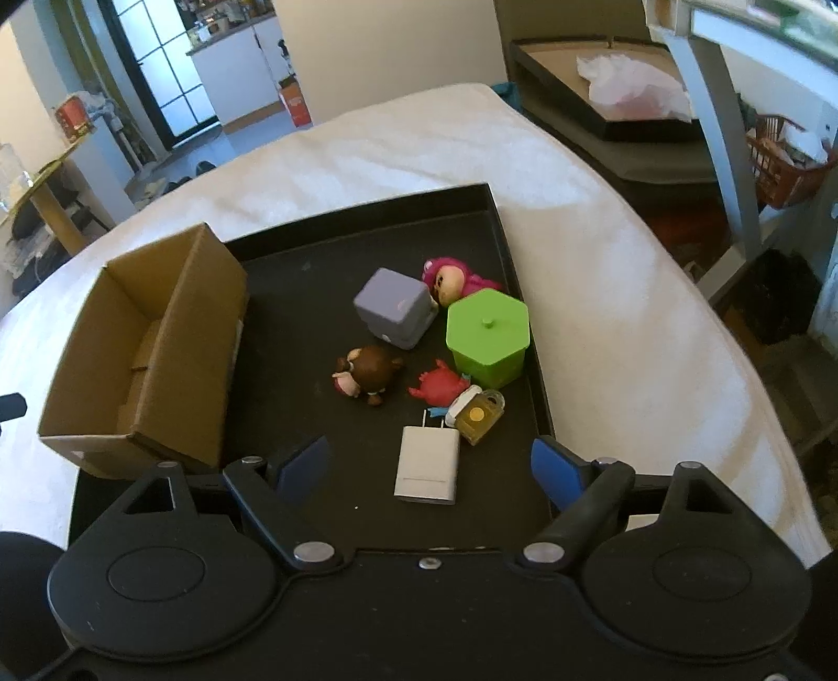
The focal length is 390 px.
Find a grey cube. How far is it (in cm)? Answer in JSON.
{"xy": [393, 307], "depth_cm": 25.2}
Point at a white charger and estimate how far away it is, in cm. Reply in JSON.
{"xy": [427, 464], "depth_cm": 21.3}
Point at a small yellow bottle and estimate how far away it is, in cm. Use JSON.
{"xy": [480, 414], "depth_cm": 22.2}
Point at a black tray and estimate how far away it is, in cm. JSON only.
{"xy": [367, 231], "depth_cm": 35.8}
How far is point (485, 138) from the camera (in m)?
0.45
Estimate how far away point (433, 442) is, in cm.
21.9
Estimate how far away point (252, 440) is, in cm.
25.5
